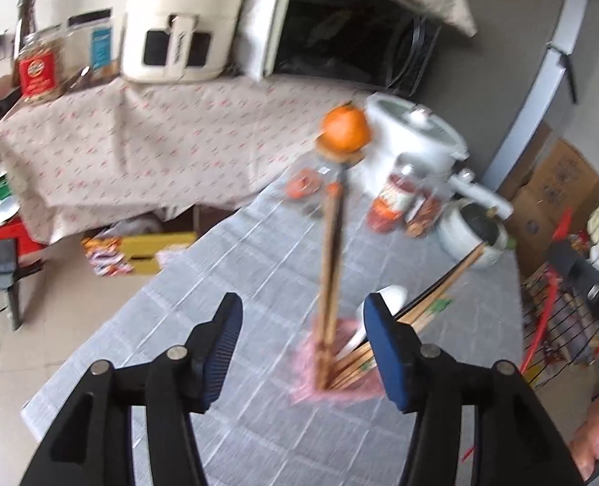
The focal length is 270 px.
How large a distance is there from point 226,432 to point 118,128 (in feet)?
1.719

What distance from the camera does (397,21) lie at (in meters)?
0.447

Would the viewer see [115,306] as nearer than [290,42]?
No

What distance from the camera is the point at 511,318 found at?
42.8 centimetres

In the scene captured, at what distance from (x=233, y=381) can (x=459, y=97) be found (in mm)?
936

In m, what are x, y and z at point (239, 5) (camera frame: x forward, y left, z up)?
(0.385, 0.124, 0.478)

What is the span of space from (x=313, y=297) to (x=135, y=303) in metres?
0.240

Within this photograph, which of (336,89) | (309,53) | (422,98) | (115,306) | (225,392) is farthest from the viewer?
(422,98)

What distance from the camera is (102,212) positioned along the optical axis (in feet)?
1.594

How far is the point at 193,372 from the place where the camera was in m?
0.073

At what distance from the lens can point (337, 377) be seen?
25.8cm

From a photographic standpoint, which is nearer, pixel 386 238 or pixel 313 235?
pixel 313 235

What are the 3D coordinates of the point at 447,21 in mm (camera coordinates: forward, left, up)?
(444, -378, 560)

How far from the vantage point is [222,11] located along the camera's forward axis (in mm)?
357

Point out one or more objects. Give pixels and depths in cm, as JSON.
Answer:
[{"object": "table", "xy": [248, 271], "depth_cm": 37.6}]

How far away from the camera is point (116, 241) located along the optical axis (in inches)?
19.10

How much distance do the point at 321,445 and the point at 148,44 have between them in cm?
65.5

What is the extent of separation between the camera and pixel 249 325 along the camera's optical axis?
12.78 inches
